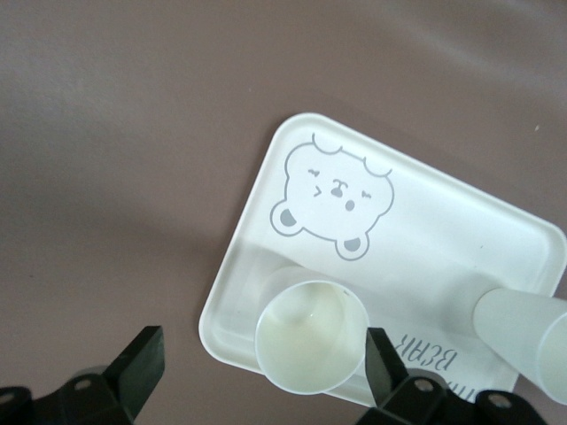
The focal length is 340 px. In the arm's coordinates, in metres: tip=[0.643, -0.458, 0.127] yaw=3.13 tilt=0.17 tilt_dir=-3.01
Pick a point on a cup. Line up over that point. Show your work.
Cup: pixel (312, 335)
Spot straight below the gripper: (257, 313)
Gap right in the picture ~ 0.049 m
Gap up in the picture ~ -0.043 m
Picture right, in the arm's axes = (cos(yaw), sin(yaw)) = (cos(3.13), sin(3.13)) = (-1.000, 0.012)
Picture up, in the arm's axes = (-sin(yaw), cos(yaw)) = (-0.012, -1.000)
Move = gap right * picture right + gap up * picture up = 0.049 * (-1.000, 0.012) + (-0.043) * (-0.012, -1.000) = (-0.048, 0.044) m
Goal = tip + move = (0.643, -0.458) + (-0.048, 0.044) = (0.595, -0.414) m
Length of the move = sqrt((-0.048)**2 + 0.044**2) = 0.065 m
Lined up before moving (within 0.02 m)? 0.065 >= 0.02, so no
